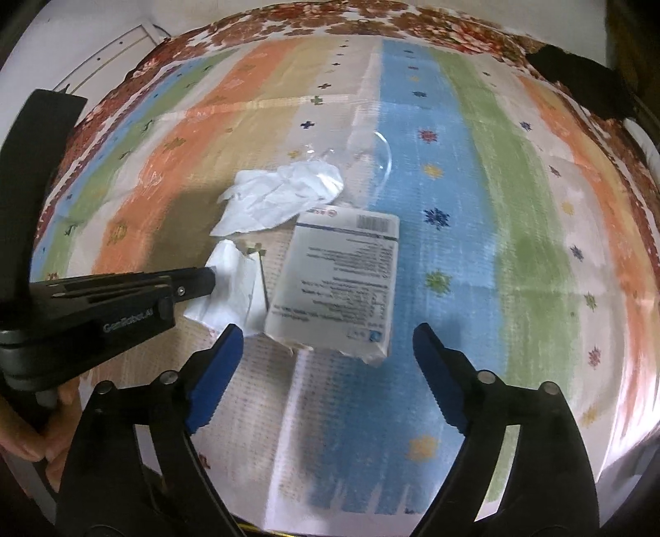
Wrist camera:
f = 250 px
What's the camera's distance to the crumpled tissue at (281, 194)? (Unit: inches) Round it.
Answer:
8 inches
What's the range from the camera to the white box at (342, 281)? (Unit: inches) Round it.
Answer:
6 inches
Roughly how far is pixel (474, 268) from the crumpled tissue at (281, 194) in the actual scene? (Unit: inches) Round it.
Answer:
7 inches
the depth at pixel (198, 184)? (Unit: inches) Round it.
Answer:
10 inches
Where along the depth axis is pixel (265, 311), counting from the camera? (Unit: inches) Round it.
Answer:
7 inches
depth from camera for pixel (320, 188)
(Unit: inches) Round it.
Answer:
8 inches
